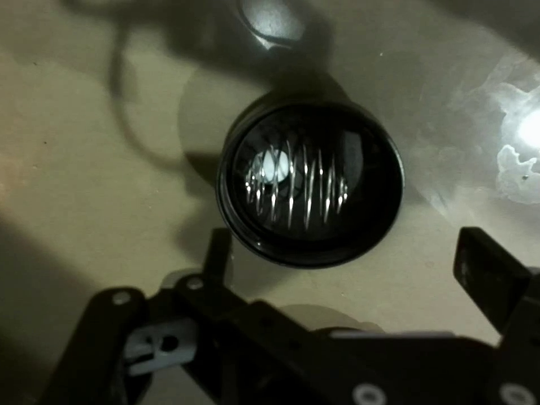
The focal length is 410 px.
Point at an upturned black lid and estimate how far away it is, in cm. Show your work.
Location: (311, 256)
Edges: (243, 244), (371, 116)
Size in pixels = sqrt((371 - 243)^2 + (244 - 116)^2) = 181 px
Physical size: about 9.4 cm
Depth = focal length * physical size / size in pixels = 410 * 9.4 / 181 = 21.3 cm
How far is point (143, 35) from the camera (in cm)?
22.8
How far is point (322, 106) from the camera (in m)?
0.191
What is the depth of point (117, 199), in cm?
28.2
